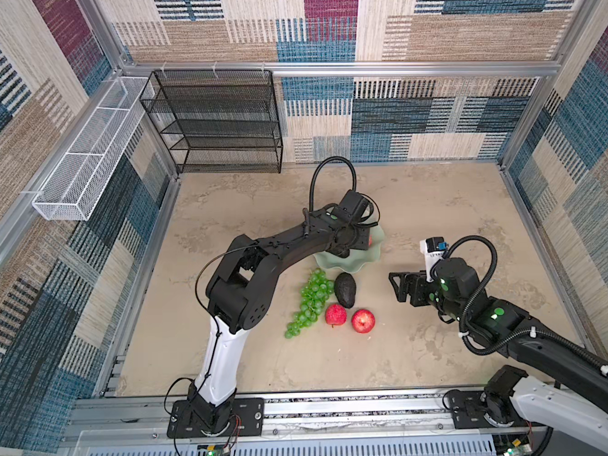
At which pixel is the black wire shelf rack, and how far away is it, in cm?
(211, 121), 113.0 cm
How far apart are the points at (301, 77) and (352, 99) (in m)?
0.173
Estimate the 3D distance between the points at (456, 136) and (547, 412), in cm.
84.5
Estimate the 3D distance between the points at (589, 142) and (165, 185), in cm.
129.2
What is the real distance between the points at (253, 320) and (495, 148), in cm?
106.1
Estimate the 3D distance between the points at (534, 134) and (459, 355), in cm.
73.0
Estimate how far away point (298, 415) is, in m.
0.762
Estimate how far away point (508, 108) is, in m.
1.108
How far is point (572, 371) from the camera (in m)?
0.490
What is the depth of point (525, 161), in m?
1.165
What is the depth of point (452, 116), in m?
1.135
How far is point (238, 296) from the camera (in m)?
0.538
